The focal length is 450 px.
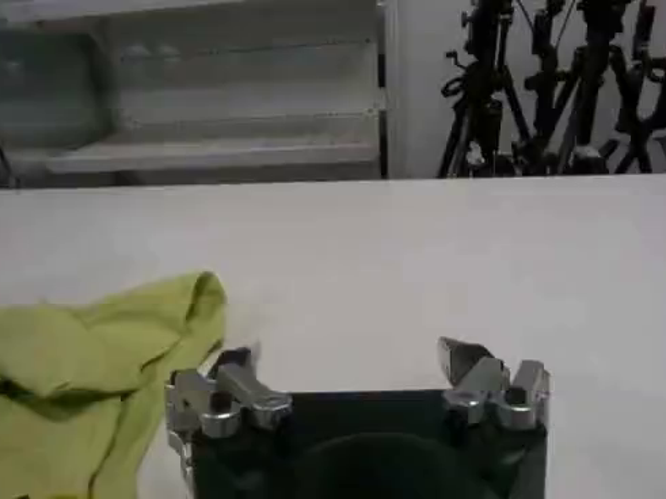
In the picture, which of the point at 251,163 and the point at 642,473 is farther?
the point at 251,163

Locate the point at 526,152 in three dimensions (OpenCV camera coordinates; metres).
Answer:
(0.484, -0.242, 1.111)

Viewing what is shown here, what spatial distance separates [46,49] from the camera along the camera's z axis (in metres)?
1.26

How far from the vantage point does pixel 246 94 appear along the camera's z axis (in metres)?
1.42

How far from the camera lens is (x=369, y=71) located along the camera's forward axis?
1.33 metres

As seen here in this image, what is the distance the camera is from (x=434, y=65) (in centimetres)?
136.7

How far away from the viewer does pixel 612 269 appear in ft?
1.23

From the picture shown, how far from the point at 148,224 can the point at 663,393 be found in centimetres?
53.2

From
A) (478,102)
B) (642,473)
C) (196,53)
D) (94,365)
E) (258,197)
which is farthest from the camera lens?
(196,53)

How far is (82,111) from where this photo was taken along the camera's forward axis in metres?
1.38

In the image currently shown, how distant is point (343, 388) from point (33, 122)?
130.8cm

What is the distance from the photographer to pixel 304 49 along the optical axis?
4.384ft

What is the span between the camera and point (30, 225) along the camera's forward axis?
588mm

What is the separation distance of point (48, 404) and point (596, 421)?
32.6 cm

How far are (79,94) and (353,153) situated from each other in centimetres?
90.8

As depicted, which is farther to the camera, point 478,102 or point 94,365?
point 478,102

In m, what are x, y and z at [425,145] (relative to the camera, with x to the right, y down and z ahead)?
(0.300, -0.336, 1.460)

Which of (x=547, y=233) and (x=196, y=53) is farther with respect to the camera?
(x=196, y=53)

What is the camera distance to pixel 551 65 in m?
1.02

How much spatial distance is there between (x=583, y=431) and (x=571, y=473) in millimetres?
30

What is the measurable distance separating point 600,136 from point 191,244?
1162 mm

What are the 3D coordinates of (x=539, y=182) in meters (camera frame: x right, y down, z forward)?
(0.270, -0.088, 0.583)

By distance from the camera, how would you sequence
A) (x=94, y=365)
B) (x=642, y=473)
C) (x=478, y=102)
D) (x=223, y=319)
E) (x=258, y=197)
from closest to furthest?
(x=642, y=473) < (x=94, y=365) < (x=223, y=319) < (x=258, y=197) < (x=478, y=102)
